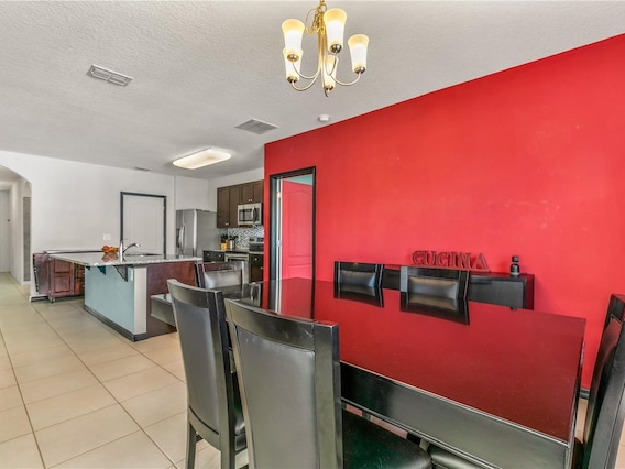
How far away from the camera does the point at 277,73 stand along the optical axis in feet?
8.91

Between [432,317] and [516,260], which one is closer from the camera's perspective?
[432,317]

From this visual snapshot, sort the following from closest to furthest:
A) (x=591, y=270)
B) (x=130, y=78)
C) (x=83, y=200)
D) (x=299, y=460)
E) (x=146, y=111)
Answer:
(x=299, y=460)
(x=591, y=270)
(x=130, y=78)
(x=146, y=111)
(x=83, y=200)

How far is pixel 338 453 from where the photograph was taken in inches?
31.3

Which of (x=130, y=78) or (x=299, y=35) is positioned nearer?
(x=299, y=35)

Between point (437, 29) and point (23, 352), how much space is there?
187 inches

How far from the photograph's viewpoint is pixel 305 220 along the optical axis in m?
5.29

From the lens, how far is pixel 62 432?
2009 millimetres

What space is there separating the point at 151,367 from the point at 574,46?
438 cm

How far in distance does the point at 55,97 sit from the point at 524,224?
461cm

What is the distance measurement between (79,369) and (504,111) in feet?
14.4

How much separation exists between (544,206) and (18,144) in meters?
7.02

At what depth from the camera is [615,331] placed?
92 cm

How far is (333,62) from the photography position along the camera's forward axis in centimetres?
179

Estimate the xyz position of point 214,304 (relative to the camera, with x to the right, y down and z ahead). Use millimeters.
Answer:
(-342, 244, 1113)

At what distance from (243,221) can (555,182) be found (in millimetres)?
5383

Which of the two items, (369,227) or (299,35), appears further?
(369,227)

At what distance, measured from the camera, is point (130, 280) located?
146 inches

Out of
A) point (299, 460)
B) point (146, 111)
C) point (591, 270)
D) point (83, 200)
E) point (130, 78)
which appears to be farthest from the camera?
point (83, 200)

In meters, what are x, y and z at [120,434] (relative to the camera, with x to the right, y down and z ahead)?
(-1.18, 1.24, 1.99)

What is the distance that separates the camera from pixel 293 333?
31.3 inches

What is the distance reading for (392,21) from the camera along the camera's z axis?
2009 millimetres

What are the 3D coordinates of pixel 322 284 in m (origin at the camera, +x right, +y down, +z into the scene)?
(0.09, 0.41, 2.57)
